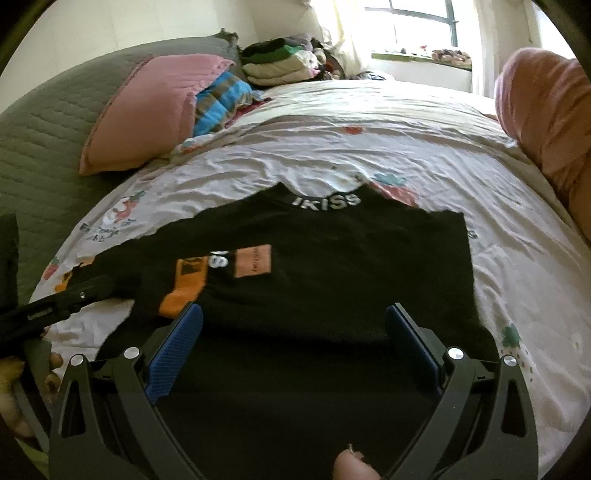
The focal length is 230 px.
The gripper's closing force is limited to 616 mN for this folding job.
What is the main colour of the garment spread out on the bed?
The garment is mainly black.
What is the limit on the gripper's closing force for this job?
The closing force is limited to 616 mN.
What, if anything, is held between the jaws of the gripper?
The gripper is not holding anything between its jaws.
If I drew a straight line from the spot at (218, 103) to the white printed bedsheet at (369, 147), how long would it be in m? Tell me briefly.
Around 0.545 meters, point to point.
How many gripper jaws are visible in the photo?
Two gripper jaws are visible.
